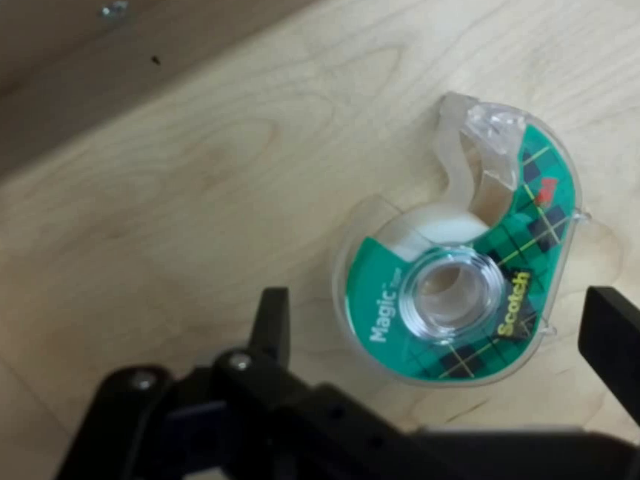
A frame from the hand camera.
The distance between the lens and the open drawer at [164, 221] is 18.6 cm.
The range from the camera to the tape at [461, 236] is 17.5 cm.
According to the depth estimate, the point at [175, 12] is 16.5 cm from the camera.
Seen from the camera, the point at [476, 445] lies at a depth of 9.1 cm.
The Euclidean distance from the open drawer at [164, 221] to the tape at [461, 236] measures 10.0 cm.
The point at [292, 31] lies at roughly 16.9 cm from the camera.
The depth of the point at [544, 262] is 17.8 cm.
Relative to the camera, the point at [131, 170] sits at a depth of 18.0 cm.
